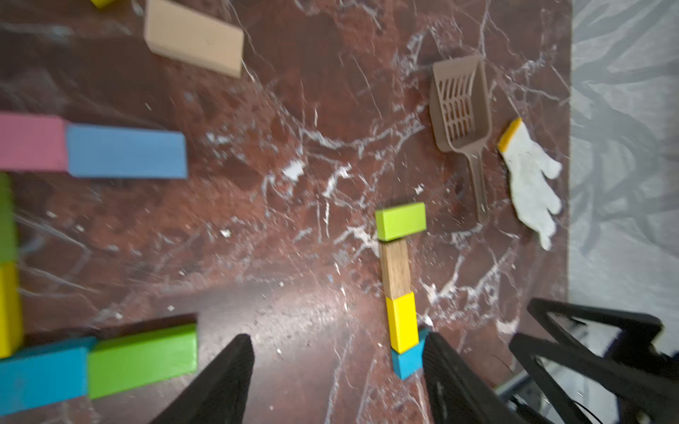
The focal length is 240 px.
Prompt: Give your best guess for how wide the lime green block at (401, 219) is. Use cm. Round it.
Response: 3

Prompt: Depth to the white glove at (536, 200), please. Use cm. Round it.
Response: 40

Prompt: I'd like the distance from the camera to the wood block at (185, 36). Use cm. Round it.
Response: 17

